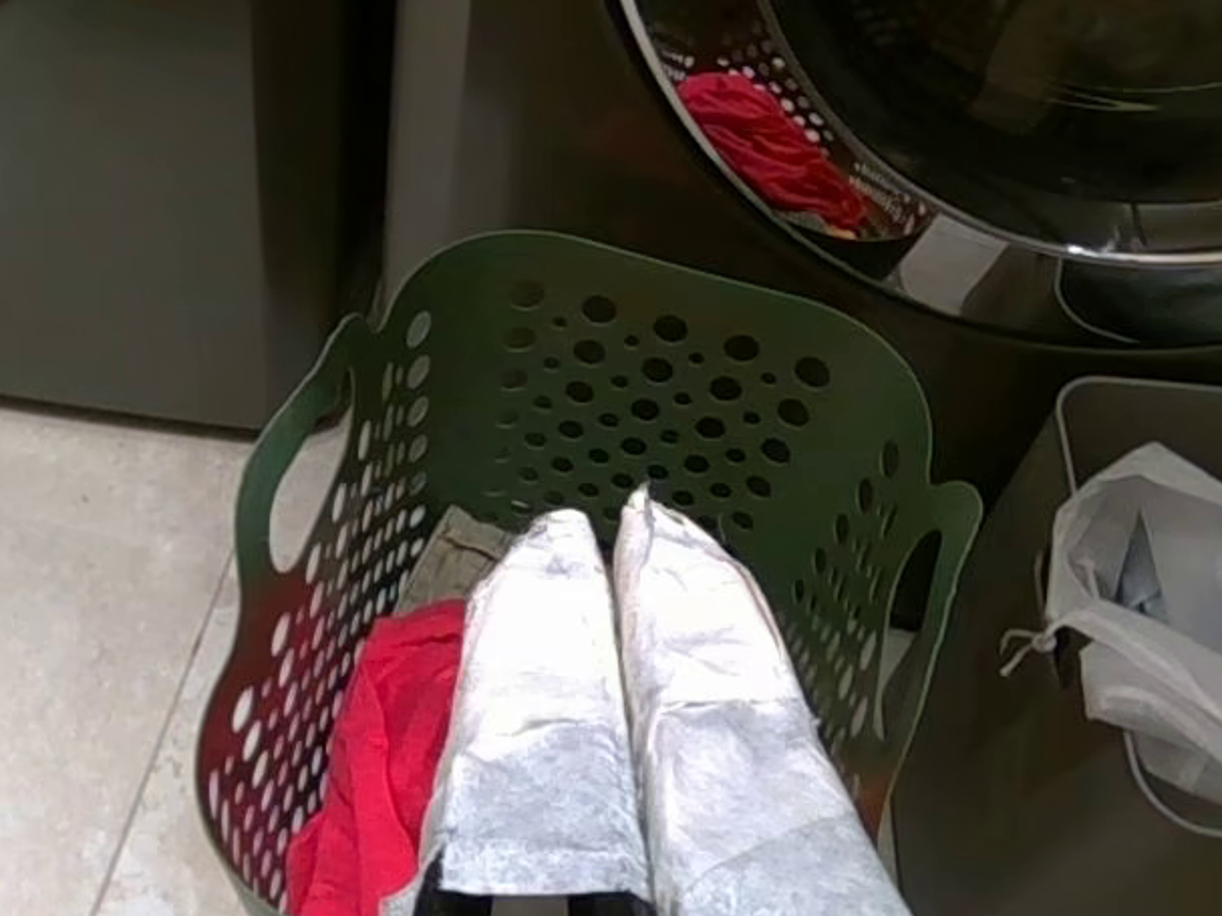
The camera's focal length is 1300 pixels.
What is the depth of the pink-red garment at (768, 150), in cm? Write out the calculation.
Real size ~ 10.9 cm
Opposite edges: (700, 74), (843, 233)
Size in pixels = sqrt((843 - 700)**2 + (233 - 74)**2) = 214 px
Depth = focal length * real size / size in pixels = 1300 * 10.9 / 214 = 66.2 cm
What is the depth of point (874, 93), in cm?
59.5
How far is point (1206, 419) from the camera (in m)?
0.69
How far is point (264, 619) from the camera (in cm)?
53.5
